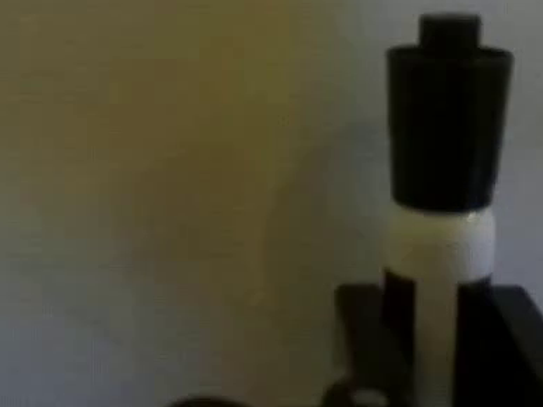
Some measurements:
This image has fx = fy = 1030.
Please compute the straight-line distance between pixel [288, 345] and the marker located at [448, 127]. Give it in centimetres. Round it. Around 6 centimetres.
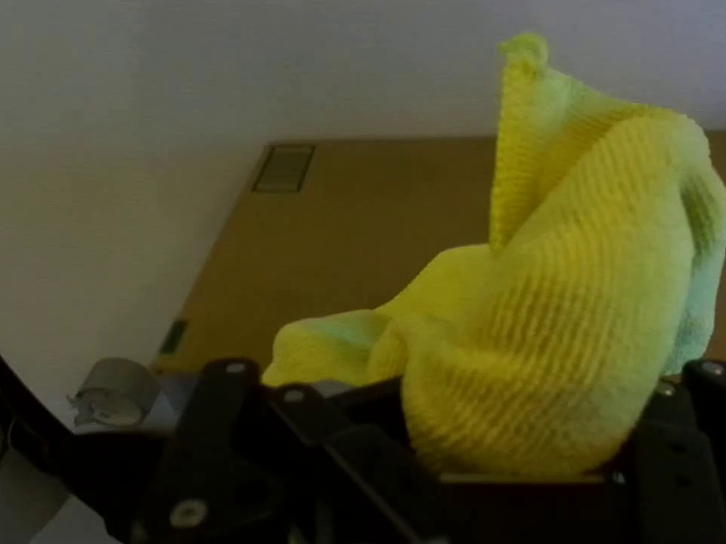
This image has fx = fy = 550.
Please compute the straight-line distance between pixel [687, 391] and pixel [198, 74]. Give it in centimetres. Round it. Around 44 centimetres.
